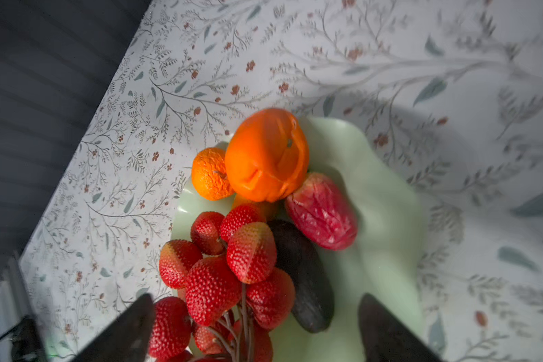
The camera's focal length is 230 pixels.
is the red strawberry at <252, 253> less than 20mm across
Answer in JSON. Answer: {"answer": false}
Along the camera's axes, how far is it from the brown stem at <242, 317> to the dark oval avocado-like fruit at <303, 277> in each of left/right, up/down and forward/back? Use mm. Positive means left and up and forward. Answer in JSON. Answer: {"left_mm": -48, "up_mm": 9, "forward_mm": 38}
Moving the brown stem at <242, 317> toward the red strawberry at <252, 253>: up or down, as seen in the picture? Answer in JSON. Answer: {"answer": "up"}
